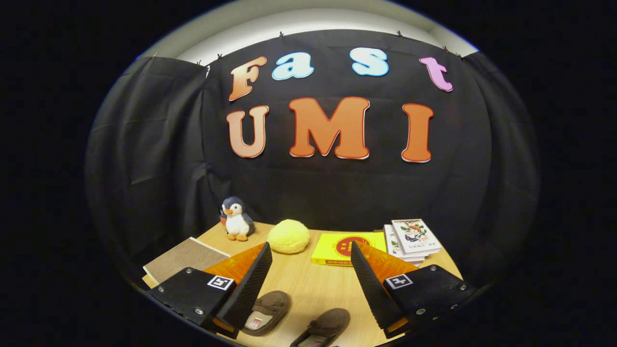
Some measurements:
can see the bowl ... false
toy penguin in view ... true
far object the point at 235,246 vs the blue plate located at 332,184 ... no blue plate in this image
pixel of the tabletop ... 308,289
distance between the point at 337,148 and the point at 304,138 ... 15.9 cm
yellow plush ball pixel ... 288,236
